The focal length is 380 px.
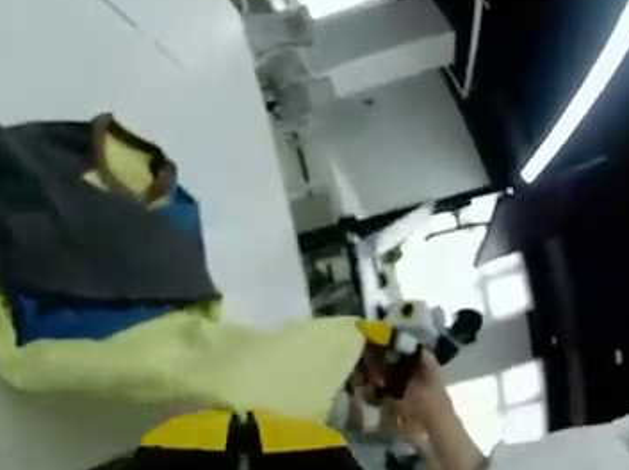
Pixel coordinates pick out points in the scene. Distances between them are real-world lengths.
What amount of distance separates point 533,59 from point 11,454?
4.153m

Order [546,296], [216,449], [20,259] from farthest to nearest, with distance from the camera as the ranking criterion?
[546,296]
[20,259]
[216,449]

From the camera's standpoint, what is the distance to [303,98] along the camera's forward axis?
11.864 ft

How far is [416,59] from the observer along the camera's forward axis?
431.7 cm

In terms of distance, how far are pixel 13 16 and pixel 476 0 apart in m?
4.104

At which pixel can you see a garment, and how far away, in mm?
[84, 232], 262 mm

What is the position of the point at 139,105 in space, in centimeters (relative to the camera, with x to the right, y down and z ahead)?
(-22.3, -17.5, 44.1)

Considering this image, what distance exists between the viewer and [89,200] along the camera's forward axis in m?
0.283

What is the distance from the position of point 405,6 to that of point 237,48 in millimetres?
4113

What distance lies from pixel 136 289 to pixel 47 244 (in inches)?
4.15

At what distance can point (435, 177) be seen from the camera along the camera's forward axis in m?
4.815

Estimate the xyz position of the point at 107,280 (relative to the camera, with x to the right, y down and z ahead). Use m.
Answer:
(-0.168, 0.037, 0.275)

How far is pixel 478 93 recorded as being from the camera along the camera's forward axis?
4.493 metres

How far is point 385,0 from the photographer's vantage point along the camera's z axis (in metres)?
4.783

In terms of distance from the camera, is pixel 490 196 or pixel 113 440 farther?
pixel 490 196

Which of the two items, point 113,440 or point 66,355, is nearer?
point 66,355

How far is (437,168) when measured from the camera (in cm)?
482.5

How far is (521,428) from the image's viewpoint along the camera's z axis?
4.160 meters
